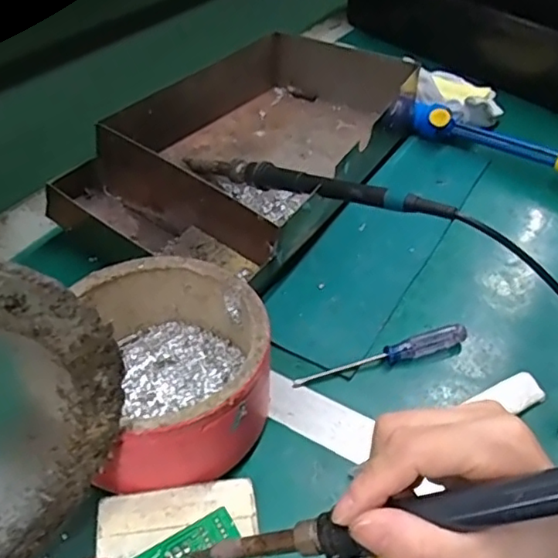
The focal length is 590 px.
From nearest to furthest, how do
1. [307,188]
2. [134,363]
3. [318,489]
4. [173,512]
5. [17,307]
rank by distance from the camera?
[17,307] < [173,512] < [318,489] < [134,363] < [307,188]

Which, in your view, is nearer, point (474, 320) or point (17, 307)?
point (17, 307)

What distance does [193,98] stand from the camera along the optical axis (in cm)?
52.5

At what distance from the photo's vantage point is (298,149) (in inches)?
21.19

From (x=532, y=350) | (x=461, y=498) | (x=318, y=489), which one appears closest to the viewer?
(x=461, y=498)

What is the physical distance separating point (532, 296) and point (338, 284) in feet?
0.451

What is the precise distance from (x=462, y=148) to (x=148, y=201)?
31.6 cm

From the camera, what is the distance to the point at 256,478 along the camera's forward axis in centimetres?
32.5

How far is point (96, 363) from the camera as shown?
220 mm

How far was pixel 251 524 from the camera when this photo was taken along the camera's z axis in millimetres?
289

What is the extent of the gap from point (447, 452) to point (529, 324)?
0.240 m

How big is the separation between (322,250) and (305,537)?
0.263 m

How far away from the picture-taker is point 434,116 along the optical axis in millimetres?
558

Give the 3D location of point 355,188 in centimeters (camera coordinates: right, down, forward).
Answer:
(5.2, -6.2, 40.7)

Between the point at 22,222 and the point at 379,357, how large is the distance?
29.4cm

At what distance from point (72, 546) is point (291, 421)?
131 millimetres

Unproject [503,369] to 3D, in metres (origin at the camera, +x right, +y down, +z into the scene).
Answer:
(0.145, 0.058, 0.383)

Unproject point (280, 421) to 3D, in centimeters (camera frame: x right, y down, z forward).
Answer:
(0.1, 8.3, 34.4)

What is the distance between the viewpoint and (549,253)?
1.516ft

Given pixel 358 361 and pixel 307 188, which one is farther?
pixel 307 188

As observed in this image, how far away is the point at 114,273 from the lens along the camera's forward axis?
1.136 feet

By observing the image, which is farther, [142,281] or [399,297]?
[399,297]

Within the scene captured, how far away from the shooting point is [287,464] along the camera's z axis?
0.330 m
